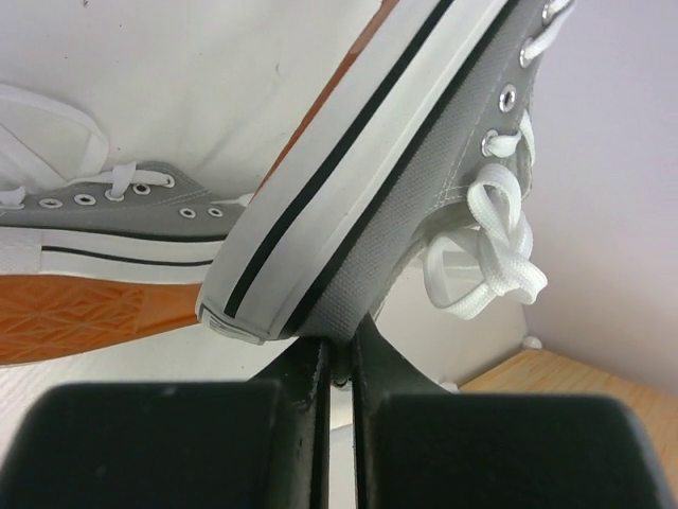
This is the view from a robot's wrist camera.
Tell me whether the spot at pixel (396, 40) is closer to the camera than the spot at pixel (614, 169). True or false?
Answer:
True.
Please compute the straight-line distance between the spot at pixel (605, 384) and the spot at pixel (349, 40). Report lengths in cm. Digits only.
Answer:
65.4
What distance separates the spot at pixel (403, 290) from the spot at pixel (396, 40) (cm)? Digits only.
Answer:
38.8
Give an estimate of the distance between the spot at pixel (614, 169) and the spot at pixel (136, 80). Report lengths in cm. Digits only.
Answer:
45.9
Tell me the distance between the camera and the spot at pixel (349, 40). Report lengths in cm. Digits only.
Answer:
34.1
